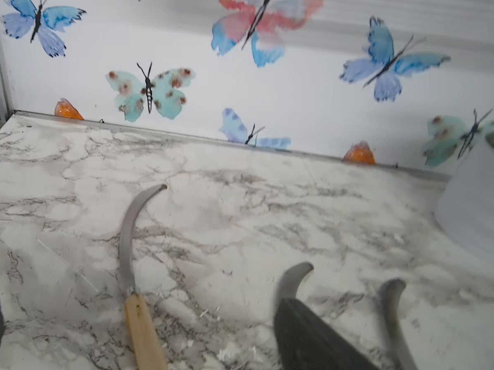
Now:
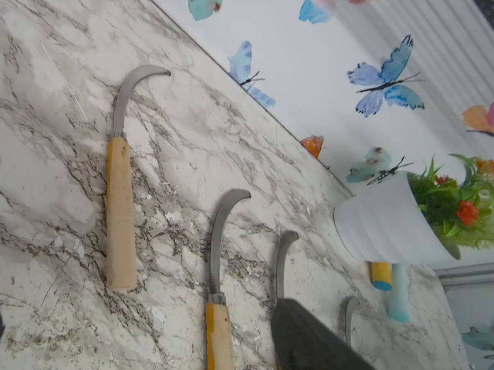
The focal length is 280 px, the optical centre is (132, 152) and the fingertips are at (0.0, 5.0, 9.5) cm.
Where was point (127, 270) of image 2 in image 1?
out of view
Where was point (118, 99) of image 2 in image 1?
[121, 249]
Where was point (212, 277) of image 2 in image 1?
out of view
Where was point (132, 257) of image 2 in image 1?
out of view
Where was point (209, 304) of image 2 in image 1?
out of view
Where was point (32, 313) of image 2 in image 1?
out of view
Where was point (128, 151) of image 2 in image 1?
[148, 303]
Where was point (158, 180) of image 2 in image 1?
[193, 314]
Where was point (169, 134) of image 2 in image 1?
[187, 251]
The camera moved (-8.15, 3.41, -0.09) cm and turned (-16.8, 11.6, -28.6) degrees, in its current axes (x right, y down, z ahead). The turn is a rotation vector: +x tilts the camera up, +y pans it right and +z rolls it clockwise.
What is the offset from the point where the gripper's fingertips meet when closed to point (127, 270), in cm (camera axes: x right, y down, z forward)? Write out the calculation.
Same point in image 1: out of view, so can't triangulate
Estimated depth ≈ 21.3 cm
Right of the camera ≈ -0.4 cm
Down from the camera ≈ 8.4 cm
From the fingertips = (right, down, depth) − fingertips = (-0.4, 8.4, 21.3) − (0.0, 5.0, 9.5) = (-0.4, 3.4, 11.8) cm
Between the fingers? no
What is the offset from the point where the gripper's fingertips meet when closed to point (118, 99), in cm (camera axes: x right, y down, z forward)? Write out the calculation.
Same point in image 1: (121, 249)
Lens distortion: small
With the camera's turn undone = (121, 249) rotated by (16.8, -11.6, 28.6) degrees = (42, 138)
Shift in x = 42 − 118 = -76 px
Pixels from centre = 42 − 132 = -90 px
Depth = (focal length × move right − pixels from centre × move ahead) ÷ shift = (280 × (-8.15) − (-90) × (-0.09)) ÷ (-76) = (-2282 − 8.1) ÷ (-76) = -2290.1 ÷ (-76) = 30.1 cm
Right of the camera ≈ -1.6 cm
Down from the camera ≈ -5.3 cm
From the fingertips = (right, down, depth) − fingertips = (-1.6, -5.3, 30.1) − (0.0, 5.0, 9.5) = (-1.6, -10.3, 20.6) cm
Between the fingers? no
